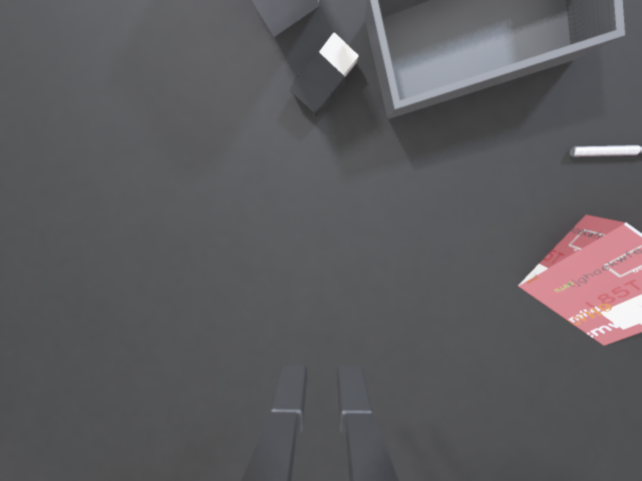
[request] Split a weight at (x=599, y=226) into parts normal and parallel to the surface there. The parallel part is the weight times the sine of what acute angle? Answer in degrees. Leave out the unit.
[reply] 90
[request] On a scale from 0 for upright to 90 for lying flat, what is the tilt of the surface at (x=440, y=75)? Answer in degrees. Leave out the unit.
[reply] 90
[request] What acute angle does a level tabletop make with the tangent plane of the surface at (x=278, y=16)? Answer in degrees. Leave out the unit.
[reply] 90
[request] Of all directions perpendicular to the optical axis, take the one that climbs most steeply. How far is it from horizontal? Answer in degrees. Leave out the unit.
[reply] 15
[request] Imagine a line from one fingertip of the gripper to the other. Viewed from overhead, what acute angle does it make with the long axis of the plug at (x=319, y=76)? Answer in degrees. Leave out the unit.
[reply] 49
